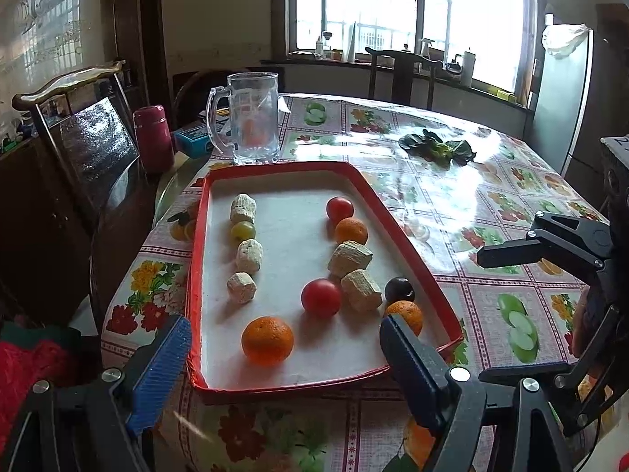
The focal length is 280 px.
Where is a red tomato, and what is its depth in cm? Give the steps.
Pixel: (320, 295)
Edge pixels: (302, 290), (340, 305)
Span in the image = √((340 − 302)² + (305 − 290)²) = 41 px
Physical span ≈ 3.3 cm
Distance from the camera = focal length × physical span ÷ span in the image = 280 × 3.3 ÷ 41 = 22.5 cm
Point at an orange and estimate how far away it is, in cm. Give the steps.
Pixel: (267, 337)
Edge pixels: (241, 340), (293, 340)
Span in the image = 293 − 241 = 52 px
Physical span ≈ 3.6 cm
Distance from the camera = focal length × physical span ÷ span in the image = 280 × 3.6 ÷ 52 = 19.4 cm
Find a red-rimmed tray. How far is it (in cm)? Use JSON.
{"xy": [340, 350], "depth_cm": 20.4}
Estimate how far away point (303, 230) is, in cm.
31.5
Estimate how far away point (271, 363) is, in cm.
17.9
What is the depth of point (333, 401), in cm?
17.3
